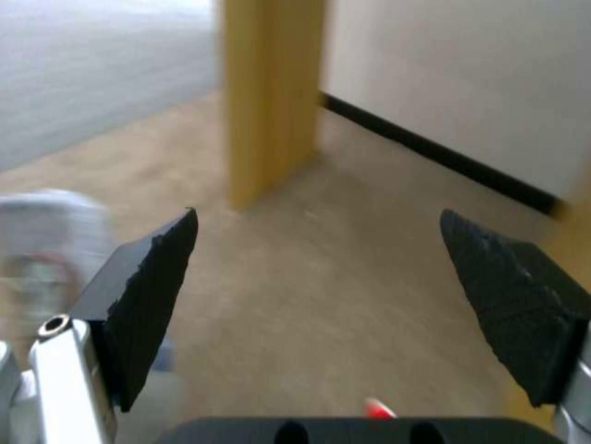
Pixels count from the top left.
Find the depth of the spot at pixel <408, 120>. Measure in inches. Depth: 42.1 inches.
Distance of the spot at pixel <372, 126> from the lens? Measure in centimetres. It's about 115.6 centimetres away.
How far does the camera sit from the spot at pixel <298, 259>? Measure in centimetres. Estimated at 72.0 centimetres.
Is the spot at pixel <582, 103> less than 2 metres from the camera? yes
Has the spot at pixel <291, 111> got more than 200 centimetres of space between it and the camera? no
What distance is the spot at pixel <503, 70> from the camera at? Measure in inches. 33.0 inches.
